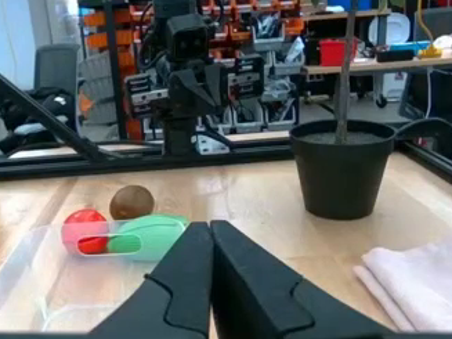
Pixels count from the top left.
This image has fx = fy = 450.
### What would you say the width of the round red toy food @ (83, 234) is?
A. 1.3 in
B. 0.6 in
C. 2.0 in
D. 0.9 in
C

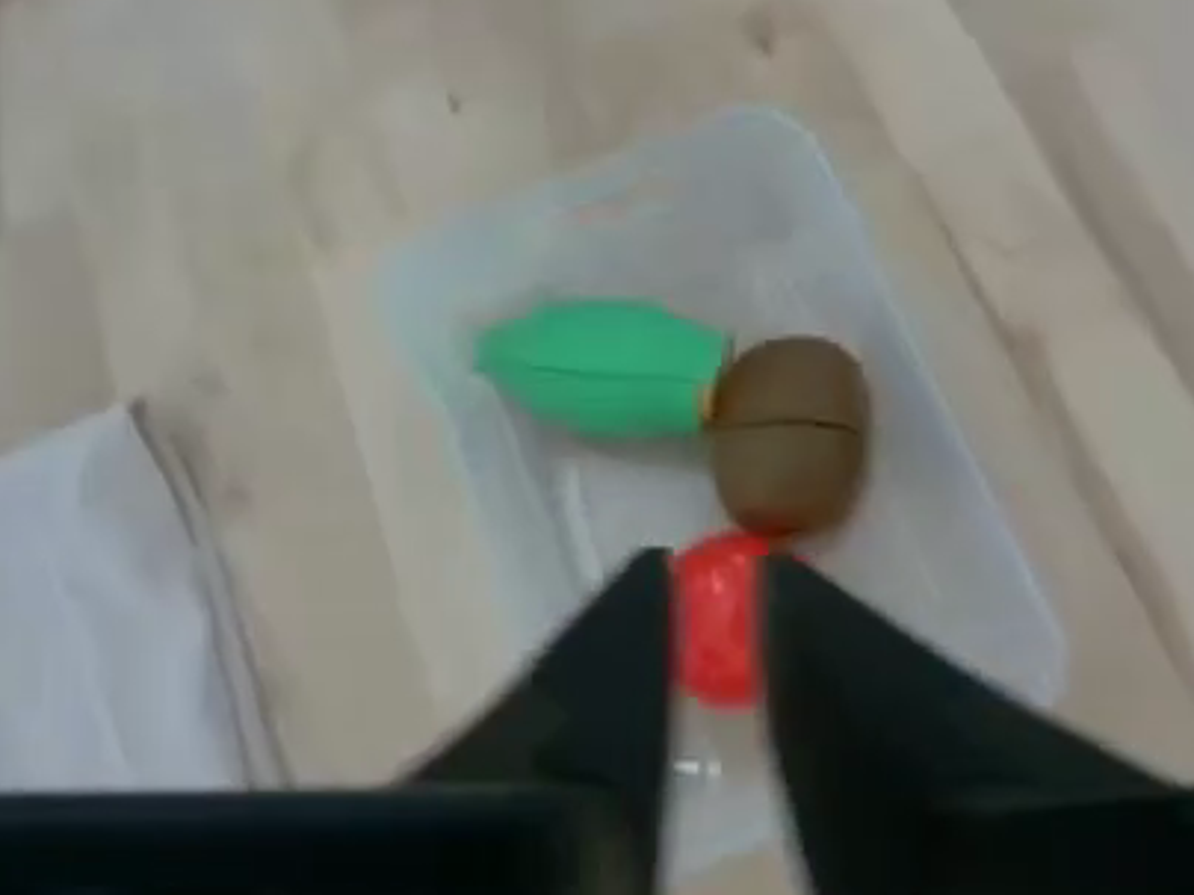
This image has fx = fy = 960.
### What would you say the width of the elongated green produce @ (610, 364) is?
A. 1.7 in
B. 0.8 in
A

